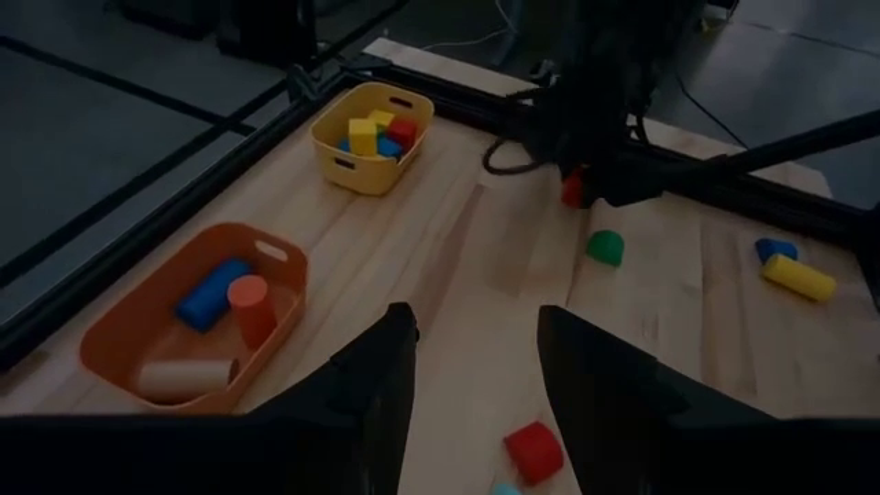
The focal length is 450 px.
Does the part of the orange bin @ (139, 336) fall inside the right half of the frame?
(A) yes (B) no

B

Should a hand pushing the green half-round block @ (607, 241) toward the gripper rest on its right side, camera's view?
(A) yes (B) no

A

If we cropped this photo down to only its left half, would the part of the orange bin @ (139, 336) still be in it?
(A) yes (B) no

A

Which of right or left would make the claim 'the green half-round block @ (607, 241) isn't on the gripper's ___' the truth, judging by the camera view?
(A) left (B) right

A

